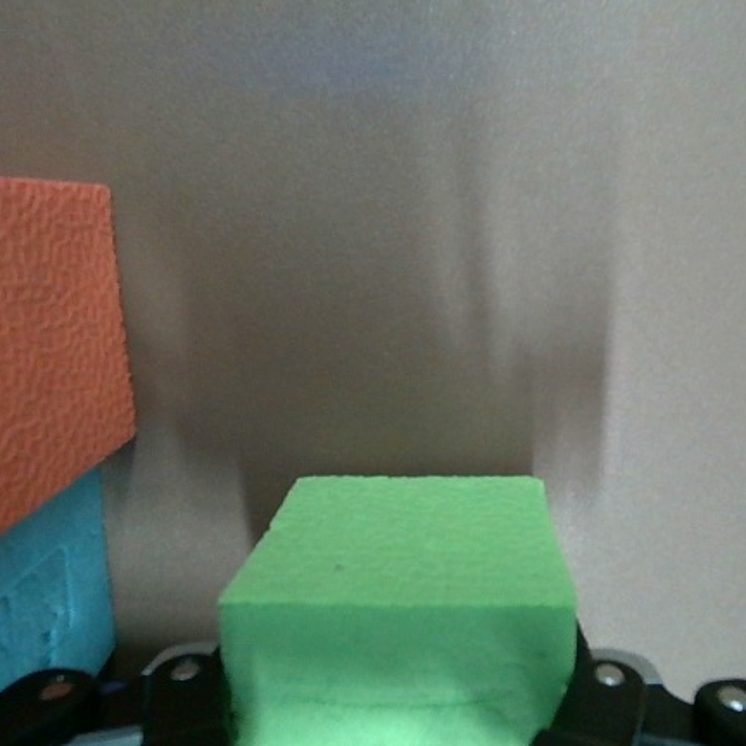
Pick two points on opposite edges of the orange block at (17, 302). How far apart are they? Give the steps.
True size ≈ 6.0 cm
Edge pixels: (17, 180), (17, 520)
Apparent size = 520 - 180 = 340 px
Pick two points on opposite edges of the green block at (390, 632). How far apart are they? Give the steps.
True size ≈ 5.7 cm
Edge pixels: (221, 632), (574, 632)
Apparent size = 574 - 221 = 353 px
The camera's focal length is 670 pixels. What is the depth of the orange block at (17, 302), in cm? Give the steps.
Distance = focal length · true size / apparent size = 670 · 6.0 / 340 = 11.8 cm
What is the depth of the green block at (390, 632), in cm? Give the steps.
Distance = focal length · true size / apparent size = 670 · 5.7 / 353 = 10.8 cm
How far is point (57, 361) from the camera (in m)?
0.130
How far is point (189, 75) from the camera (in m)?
0.144
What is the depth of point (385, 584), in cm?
11.3
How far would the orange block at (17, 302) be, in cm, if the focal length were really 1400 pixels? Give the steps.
Distance = focal length · true size / apparent size = 1400 · 6.0 / 340 = 24.7 cm
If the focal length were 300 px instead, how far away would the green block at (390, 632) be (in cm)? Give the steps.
Distance = focal length · true size / apparent size = 300 · 5.7 / 353 = 4.8 cm
